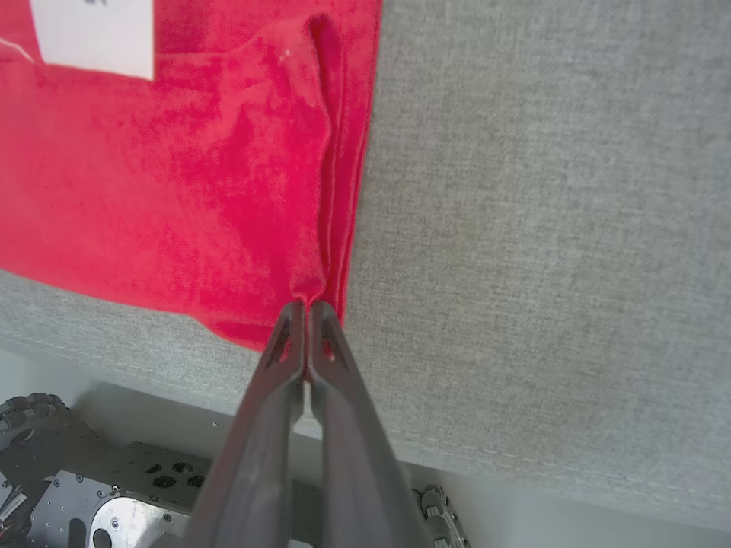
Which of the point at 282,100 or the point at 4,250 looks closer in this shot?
the point at 282,100

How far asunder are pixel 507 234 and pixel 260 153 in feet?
0.24

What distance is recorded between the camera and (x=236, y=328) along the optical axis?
12.1 centimetres

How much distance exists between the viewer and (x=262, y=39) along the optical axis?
0.329 feet

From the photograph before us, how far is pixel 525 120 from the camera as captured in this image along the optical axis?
0.10 meters

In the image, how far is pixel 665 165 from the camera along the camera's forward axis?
0.337 feet

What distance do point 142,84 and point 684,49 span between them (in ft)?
0.47

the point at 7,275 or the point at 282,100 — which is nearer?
the point at 282,100

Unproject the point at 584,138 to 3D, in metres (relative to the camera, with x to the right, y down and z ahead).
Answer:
(0.056, -0.035, 0.102)

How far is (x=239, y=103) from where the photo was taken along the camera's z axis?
4.13 inches

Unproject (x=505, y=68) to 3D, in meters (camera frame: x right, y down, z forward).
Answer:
(0.035, -0.052, 0.099)

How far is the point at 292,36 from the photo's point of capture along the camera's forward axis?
3.89 inches

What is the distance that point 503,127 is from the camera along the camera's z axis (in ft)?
0.34

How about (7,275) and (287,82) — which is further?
(7,275)

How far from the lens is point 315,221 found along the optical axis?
0.11 metres

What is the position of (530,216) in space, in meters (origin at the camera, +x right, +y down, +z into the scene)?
(0.045, -0.016, 0.109)

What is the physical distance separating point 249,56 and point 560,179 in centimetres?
9.2

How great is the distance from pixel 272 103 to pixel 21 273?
0.12 meters

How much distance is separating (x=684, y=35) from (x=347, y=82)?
0.267ft

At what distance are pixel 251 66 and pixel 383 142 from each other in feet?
0.14

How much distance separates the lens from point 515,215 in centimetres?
11.0
